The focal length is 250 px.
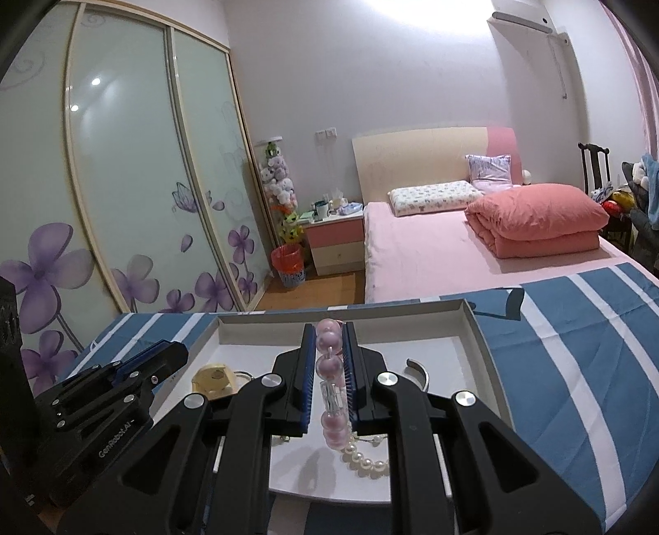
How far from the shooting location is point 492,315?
0.857 ft

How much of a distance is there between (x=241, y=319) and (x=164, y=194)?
1.162 m

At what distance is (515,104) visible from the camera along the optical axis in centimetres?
145.0

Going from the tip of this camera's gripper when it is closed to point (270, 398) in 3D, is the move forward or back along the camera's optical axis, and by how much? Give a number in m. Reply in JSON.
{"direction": "back", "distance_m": 0.060}

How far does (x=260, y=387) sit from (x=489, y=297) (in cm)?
32.4

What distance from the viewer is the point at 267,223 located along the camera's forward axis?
2.244 m

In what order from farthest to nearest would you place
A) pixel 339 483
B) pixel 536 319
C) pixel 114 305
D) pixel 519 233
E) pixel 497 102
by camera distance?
pixel 497 102 → pixel 519 233 → pixel 114 305 → pixel 536 319 → pixel 339 483

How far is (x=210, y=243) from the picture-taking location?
1.472 metres

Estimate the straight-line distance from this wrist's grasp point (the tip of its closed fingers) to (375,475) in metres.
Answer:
0.121

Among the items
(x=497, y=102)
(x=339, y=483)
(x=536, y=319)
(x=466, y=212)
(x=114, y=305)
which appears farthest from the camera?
(x=497, y=102)

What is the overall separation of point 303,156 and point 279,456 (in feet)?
7.060

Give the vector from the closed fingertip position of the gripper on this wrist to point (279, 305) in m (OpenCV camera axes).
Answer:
(-0.362, 0.243, 1.708)

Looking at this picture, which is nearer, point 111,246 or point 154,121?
point 111,246

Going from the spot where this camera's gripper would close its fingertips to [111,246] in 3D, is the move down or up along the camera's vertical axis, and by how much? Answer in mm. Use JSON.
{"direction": "up", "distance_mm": 122}

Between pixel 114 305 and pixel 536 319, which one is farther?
pixel 114 305

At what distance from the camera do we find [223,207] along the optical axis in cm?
161.0

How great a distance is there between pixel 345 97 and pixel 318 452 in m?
2.207

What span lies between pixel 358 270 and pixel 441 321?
1749 mm

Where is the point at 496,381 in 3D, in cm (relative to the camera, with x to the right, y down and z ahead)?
(13.3, 9.1, 15.4)

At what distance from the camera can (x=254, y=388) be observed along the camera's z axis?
0.231 feet

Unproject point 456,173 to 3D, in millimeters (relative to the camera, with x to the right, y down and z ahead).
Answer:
(1037, -764, 1790)

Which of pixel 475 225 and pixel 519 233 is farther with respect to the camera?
pixel 475 225

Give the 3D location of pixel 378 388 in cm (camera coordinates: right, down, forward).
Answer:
(1.5, 3.8, 7.2)

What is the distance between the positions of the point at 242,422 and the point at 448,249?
1.195 metres

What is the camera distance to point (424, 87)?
1595 mm

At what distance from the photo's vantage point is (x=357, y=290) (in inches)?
70.30

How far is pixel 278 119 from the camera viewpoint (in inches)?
74.44
